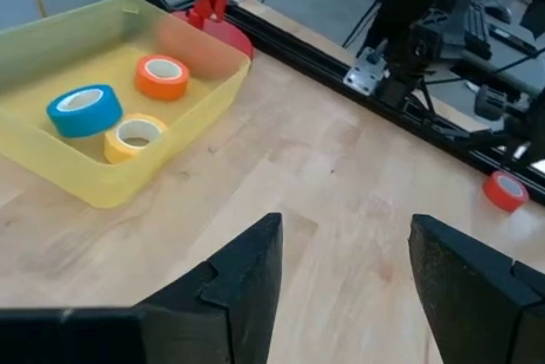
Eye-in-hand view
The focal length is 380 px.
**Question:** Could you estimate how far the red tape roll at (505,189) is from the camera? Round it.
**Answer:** About 57 centimetres.

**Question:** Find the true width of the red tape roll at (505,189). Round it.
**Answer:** I'd put it at 6 centimetres.

